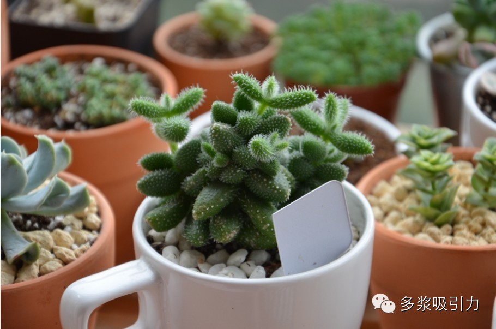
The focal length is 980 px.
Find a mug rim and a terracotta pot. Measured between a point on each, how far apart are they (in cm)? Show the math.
Mug rim: pixel (288, 279), depth ~ 38.3 cm
Terracotta pot: pixel (211, 67), depth ~ 63.8 cm
Offset in the image plane ~ 11.4 cm
Depth offset = 63.8 - 38.3 = 25.5 cm
Straight-line distance = sqrt(offset in the image plane**2 + depth offset**2) = sqrt(11.4**2 + 25.5**2) = 27.9 cm
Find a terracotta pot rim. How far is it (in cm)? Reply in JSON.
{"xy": [210, 63], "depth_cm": 64.4}
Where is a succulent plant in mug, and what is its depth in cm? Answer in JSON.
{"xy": [242, 160], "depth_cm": 39.7}
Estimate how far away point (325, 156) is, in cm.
42.2
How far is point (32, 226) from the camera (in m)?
0.458
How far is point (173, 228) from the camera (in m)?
0.423
